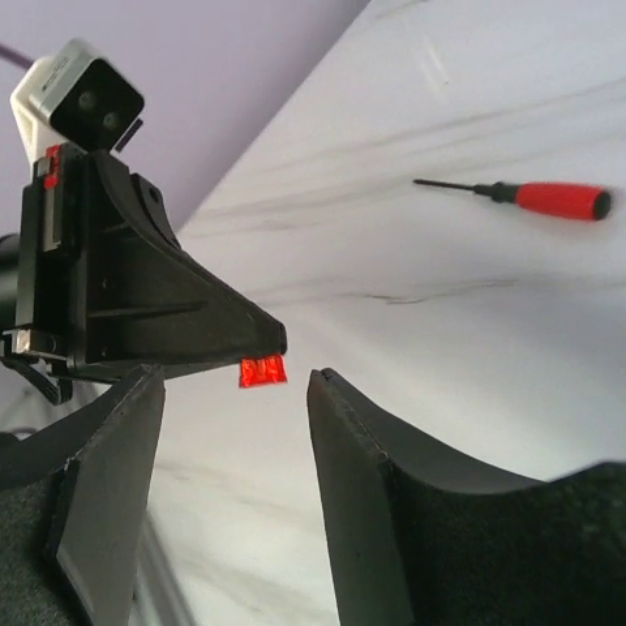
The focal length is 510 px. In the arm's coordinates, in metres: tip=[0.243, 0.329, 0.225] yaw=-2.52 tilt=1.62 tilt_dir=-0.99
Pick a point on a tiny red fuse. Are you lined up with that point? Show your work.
Tiny red fuse: pixel (257, 372)
Spot straight below the gripper: (480, 565)
Gap right in the picture: about -0.014 m
Gap up in the picture: about 0.030 m
Picture right, in the arm's axes = (cos(yaw), sin(yaw)) = (cos(-2.52), sin(-2.52)) = (-0.813, -0.582)
Picture up, in the arm's axes = (-sin(yaw), cos(yaw)) = (0.582, -0.813)
Move = gap right * picture right + gap up * picture up = -0.014 * (-0.813, -0.582) + 0.030 * (0.582, -0.813) = (0.029, -0.016) m
Goal = tip + move = (0.243, 0.329) + (0.029, -0.016) = (0.272, 0.313) m
Length of the move = sqrt(0.029^2 + (-0.016)^2) = 0.033 m
Lined up (within 0.02 m)? 0.033 >= 0.02, so no
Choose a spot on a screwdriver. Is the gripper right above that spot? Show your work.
Screwdriver: pixel (570, 201)
Spot straight below the gripper: (480, 565)
Gap right in the picture: about 0.128 m
Gap up in the picture: about 0.189 m
Picture right, in the arm's axes = (cos(yaw), sin(yaw)) = (cos(-2.52), sin(-2.52)) = (-0.813, -0.582)
Picture up, in the arm's axes = (-sin(yaw), cos(yaw)) = (0.582, -0.813)
Move = gap right * picture right + gap up * picture up = 0.128 * (-0.813, -0.582) + 0.189 * (0.582, -0.813) = (0.006, -0.228) m
Goal = tip + move = (0.243, 0.329) + (0.006, -0.228) = (0.249, 0.101) m
Length of the move = sqrt(0.006^2 + (-0.228)^2) = 0.228 m
Lined up (within 0.02 m)? 0.228 >= 0.02, so no
